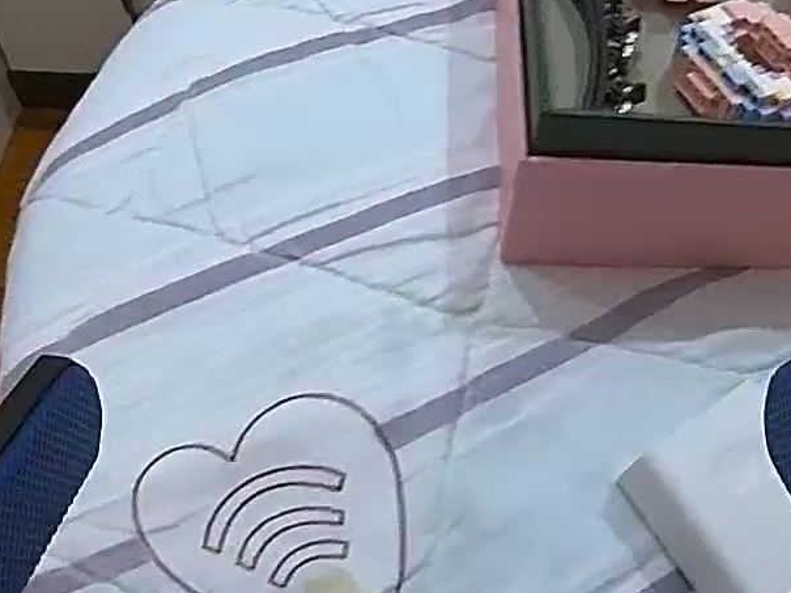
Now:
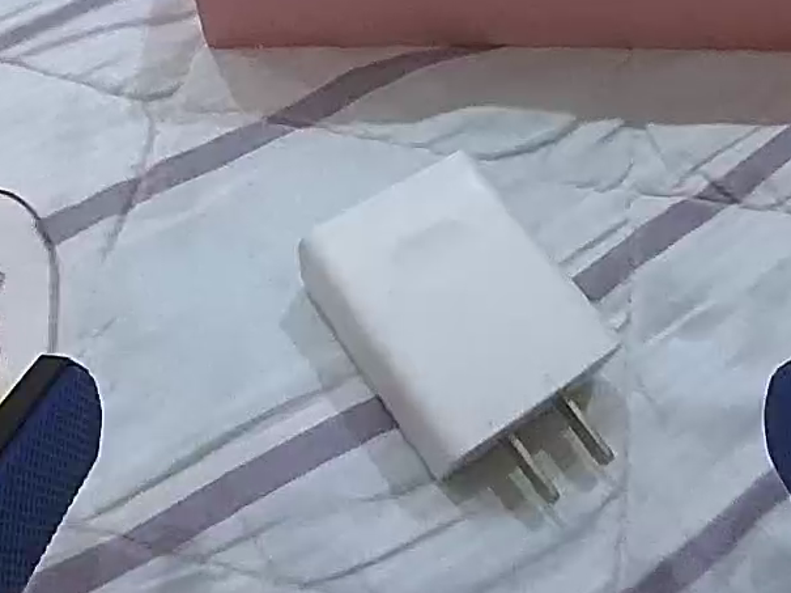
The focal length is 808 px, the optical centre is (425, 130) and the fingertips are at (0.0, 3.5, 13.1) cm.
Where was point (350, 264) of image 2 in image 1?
[682, 475]
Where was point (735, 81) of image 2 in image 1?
out of view
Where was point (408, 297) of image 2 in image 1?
[726, 500]
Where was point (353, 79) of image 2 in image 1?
[638, 301]
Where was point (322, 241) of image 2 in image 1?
[662, 460]
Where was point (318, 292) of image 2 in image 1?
[639, 493]
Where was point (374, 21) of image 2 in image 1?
[650, 249]
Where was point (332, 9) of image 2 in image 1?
[622, 242]
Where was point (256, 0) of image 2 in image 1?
[564, 234]
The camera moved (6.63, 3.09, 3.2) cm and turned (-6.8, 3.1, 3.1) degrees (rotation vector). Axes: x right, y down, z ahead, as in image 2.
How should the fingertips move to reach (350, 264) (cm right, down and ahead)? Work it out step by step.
Match in image 1: (682, 475)
Lens distortion: too large to triangulate
Estimated depth ~ 14.4 cm
Right of the camera = (x - centre x) * depth / focal length = (350 - 425) * 14.4 / 808 = -1.3 cm
Down from the camera = (y - centre y) * depth / focal length = (264 - 130) * 14.4 / 808 = 2.4 cm
Offset = (right, down, depth) - fingertips = (-1.3, 2.4, 14.4) - (0.0, 3.5, 13.1) = (-1.3, -1.1, 1.3) cm
If I closed now, would that point be between the fingertips? no
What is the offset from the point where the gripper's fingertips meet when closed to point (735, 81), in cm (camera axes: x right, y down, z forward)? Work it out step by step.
Match in image 1: out of view, so can't triangulate
Estimated depth ~ 19.9 cm
Right of the camera ~ 8.1 cm
Down from the camera ~ -1.3 cm
Offset = (right, down, depth) - fingertips = (8.1, -1.3, 19.9) - (0.0, 3.5, 13.1) = (8.1, -4.8, 6.8) cm
If I closed now, would that point be between the fingertips? no
